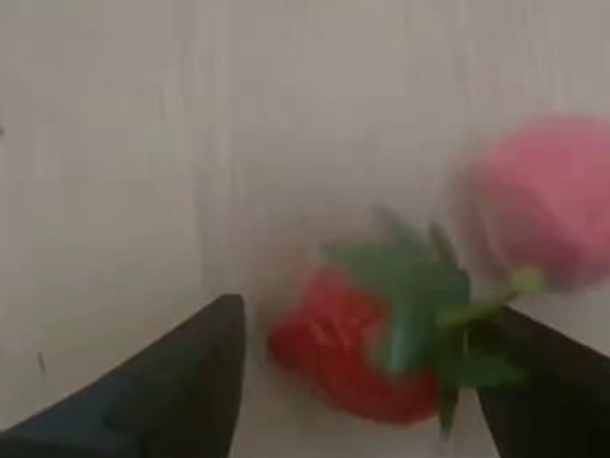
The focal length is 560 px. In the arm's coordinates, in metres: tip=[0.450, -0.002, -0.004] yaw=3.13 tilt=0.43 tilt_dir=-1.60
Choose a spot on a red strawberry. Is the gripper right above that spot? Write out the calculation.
Red strawberry: at (322, 337)
Where the gripper would land: (361, 336)
Gap right in the picture ≈ -0.008 m
Gap up in the picture ≈ 0.001 m
Picture right, in the arm's axes = (cos(yaw), sin(yaw)) = (cos(3.13), sin(3.13)) = (-1.000, 0.012)
Picture up, in the arm's axes = (-sin(yaw), cos(yaw)) = (-0.012, -1.000)
Move = gap right · picture right + gap up · picture up = -0.008 · (-1.000, 0.012) + 0.001 · (-0.012, -1.000) = (0.008, -0.001) m
Target = tip + move = (0.450, -0.002) + (0.008, -0.001) = (0.458, -0.003) m
Distance to move = √(0.008² + (-0.001)²) = 0.008 m
Lined up (within 0.02 m)? 0.008 < 0.02, so yes
